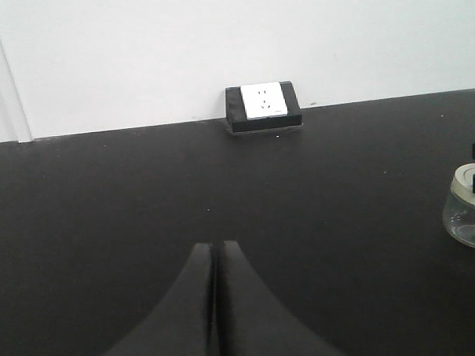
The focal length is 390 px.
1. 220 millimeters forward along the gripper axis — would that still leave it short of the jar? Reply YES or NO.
YES
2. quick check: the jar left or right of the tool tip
right
